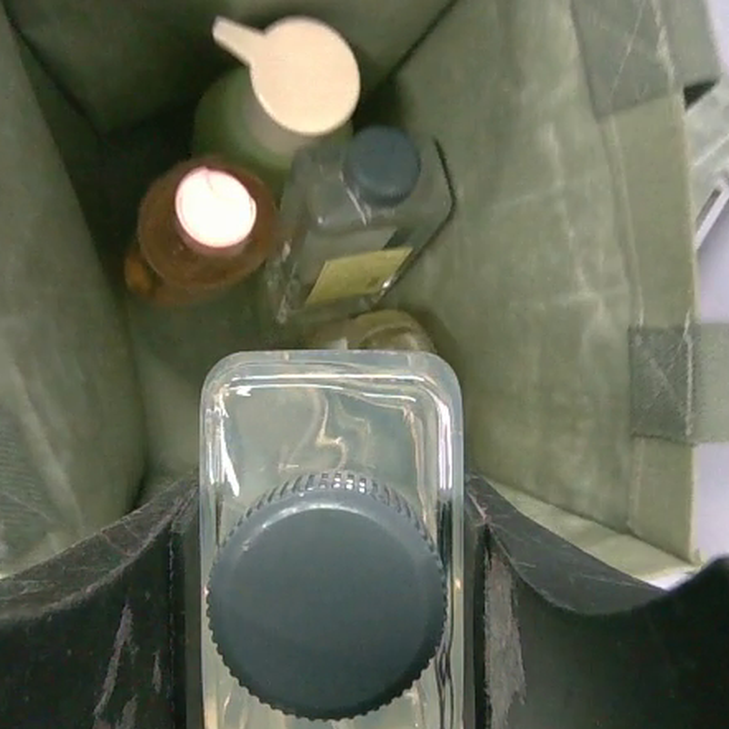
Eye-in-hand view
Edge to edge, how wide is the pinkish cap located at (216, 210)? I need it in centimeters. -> 3 centimeters
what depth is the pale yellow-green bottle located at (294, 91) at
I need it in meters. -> 0.28 meters
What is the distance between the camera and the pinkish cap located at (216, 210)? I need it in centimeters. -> 25 centimeters
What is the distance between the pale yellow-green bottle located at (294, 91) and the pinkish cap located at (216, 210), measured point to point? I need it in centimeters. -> 7 centimeters
